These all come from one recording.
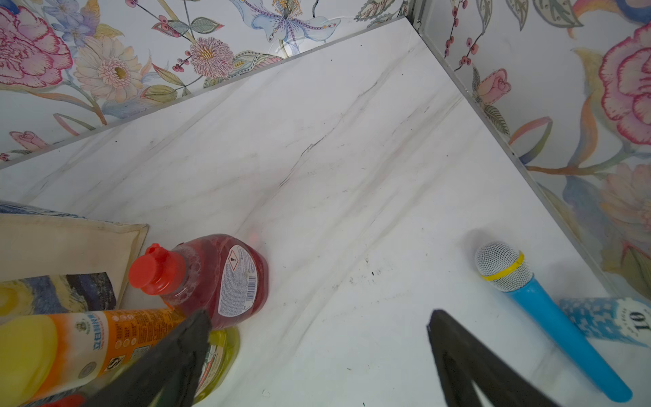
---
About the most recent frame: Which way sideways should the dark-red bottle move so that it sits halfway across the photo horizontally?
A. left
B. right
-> B.
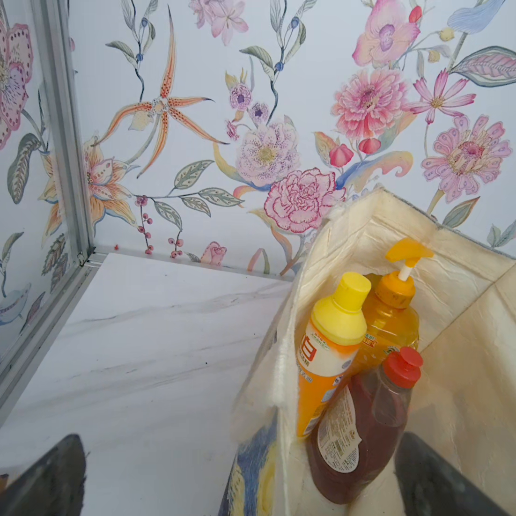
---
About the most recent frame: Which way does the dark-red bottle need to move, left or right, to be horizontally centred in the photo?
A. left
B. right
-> A.
